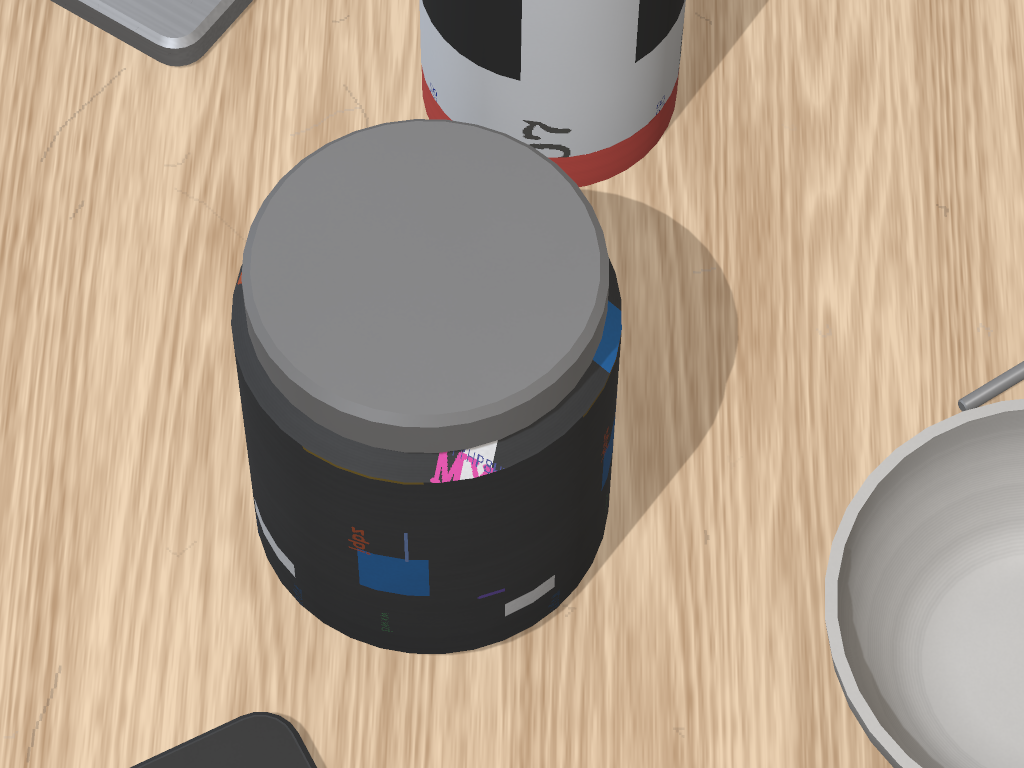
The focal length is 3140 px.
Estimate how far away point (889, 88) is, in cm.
85.3
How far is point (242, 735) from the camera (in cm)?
74.3
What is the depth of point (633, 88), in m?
0.807
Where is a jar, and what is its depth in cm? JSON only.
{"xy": [428, 383], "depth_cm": 67.4}
